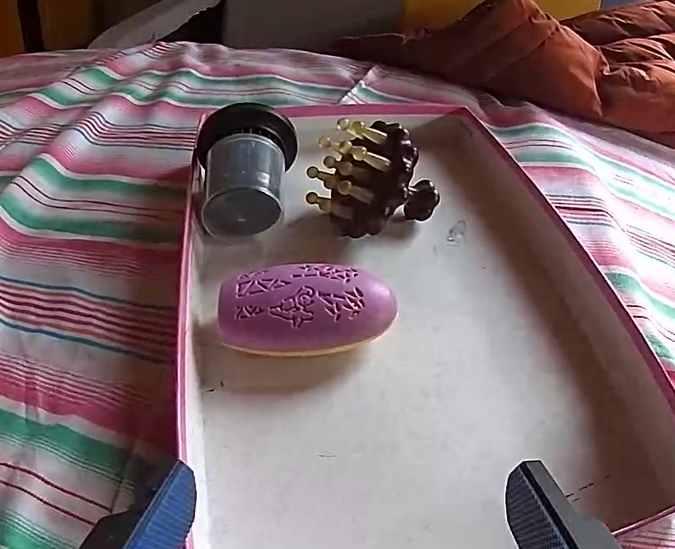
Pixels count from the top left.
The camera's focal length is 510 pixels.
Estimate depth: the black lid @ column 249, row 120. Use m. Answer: Roughly 0.262 m.
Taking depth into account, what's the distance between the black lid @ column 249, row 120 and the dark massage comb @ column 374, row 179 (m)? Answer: Roughly 0.078 m.
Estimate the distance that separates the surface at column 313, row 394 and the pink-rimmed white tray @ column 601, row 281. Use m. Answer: Roughly 0.143 m.
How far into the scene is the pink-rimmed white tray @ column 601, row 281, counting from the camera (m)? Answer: Roughly 0.216 m.
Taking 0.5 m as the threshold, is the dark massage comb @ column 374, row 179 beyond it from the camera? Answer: No.
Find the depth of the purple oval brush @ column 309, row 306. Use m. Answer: Roughly 0.195 m.
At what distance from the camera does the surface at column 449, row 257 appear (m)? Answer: Roughly 0.262 m.
